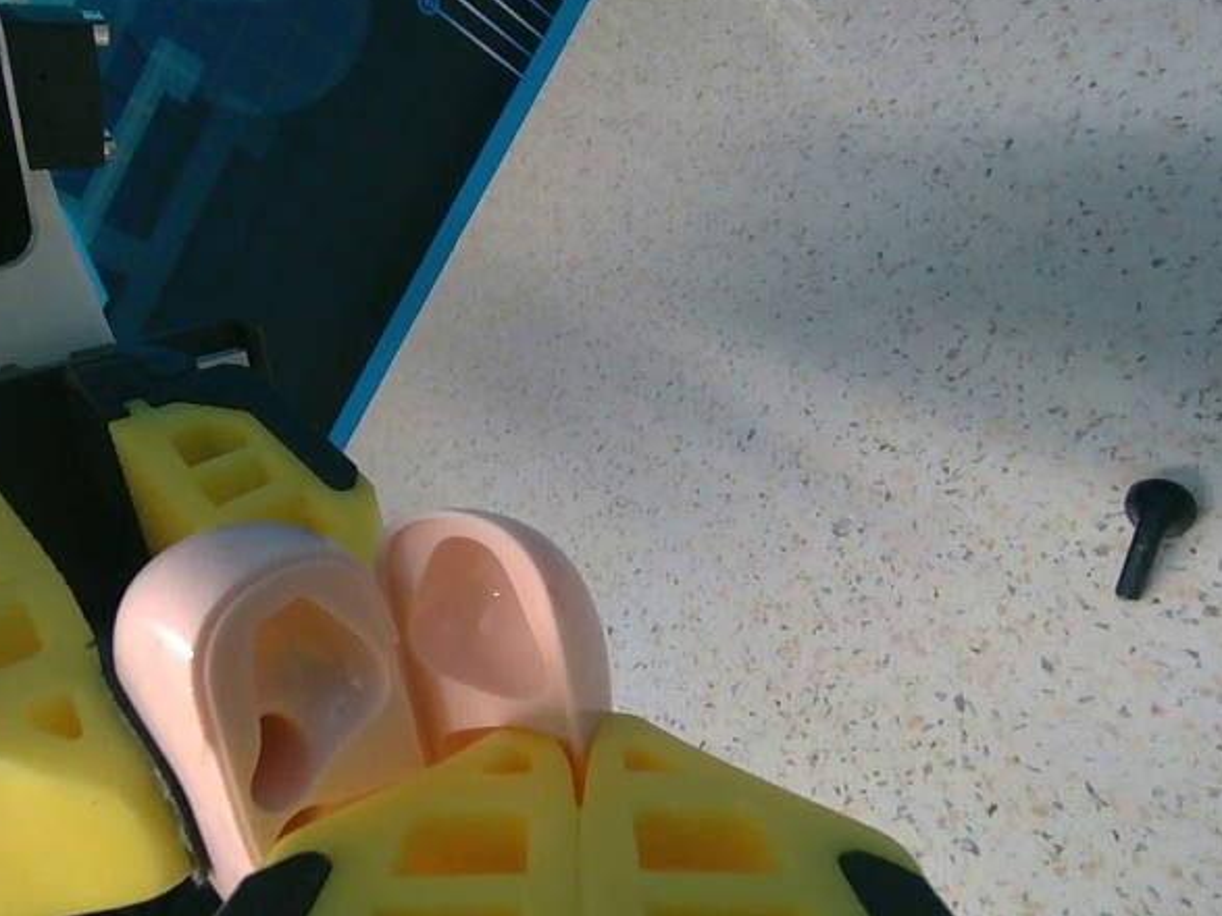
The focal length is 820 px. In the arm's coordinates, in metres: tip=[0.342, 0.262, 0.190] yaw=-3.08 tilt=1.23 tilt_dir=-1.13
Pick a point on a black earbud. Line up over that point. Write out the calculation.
Black earbud: pixel (1160, 504)
Where the gripper would land: (581, 762)
Error right in the picture ≈ 0.045 m
Error up in the picture ≈ 0.083 m
Picture right, in the arm's axes = (cos(yaw), sin(yaw)) = (cos(-3.08), sin(-3.08)) = (-0.998, -0.062)
Picture up, in the arm's axes = (-sin(yaw), cos(yaw)) = (0.062, -0.998)
Move = error right × picture right + error up × picture up = 0.045 × (-0.998, -0.062) + 0.083 × (0.062, -0.998) = (-0.040, -0.086) m
New position = tip + move = (0.342, 0.262) + (-0.040, -0.086) = (0.302, 0.176) m
Distance to move = √((-0.040)² + (-0.086)²) = 0.095 m
Lined up already (within 0.02 m)? 0.095 ≥ 0.02, so no
